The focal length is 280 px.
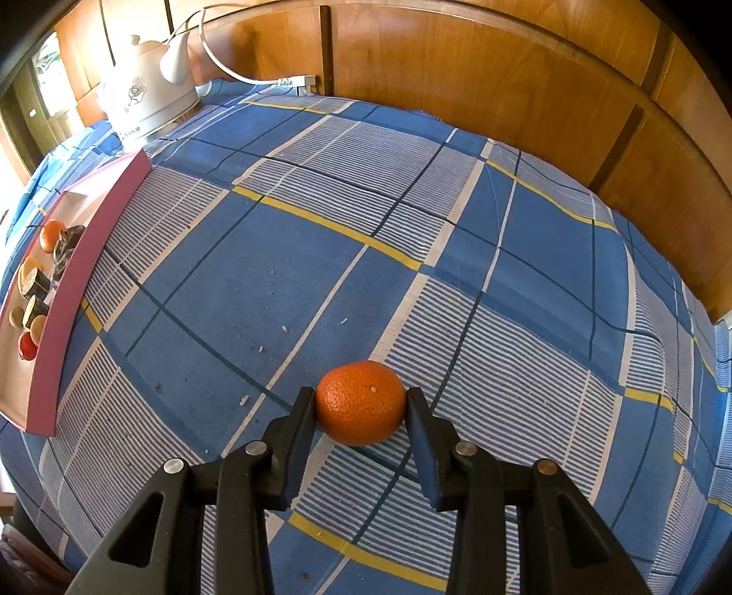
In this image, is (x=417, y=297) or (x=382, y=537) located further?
(x=417, y=297)

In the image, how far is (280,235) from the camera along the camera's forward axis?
176mm

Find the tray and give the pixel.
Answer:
(69,293)

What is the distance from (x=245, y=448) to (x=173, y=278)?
0.143 m

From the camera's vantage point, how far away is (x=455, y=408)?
131 millimetres

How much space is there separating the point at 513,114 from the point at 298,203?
0.883 feet

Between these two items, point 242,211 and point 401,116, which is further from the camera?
point 401,116

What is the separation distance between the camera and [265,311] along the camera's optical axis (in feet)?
0.498

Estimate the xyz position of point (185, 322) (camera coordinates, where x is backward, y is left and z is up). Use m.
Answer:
(-0.146, 0.105, -0.002)

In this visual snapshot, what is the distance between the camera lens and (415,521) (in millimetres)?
106

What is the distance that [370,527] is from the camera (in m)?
0.104

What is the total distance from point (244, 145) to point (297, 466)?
0.282 meters

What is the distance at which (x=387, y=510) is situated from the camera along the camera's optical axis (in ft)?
0.355

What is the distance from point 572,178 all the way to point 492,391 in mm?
284

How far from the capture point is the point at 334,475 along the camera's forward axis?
0.379ft

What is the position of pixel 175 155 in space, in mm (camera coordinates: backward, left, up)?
(-223, 205, 182)

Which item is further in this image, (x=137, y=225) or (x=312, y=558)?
(x=137, y=225)

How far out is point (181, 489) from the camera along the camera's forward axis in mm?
54
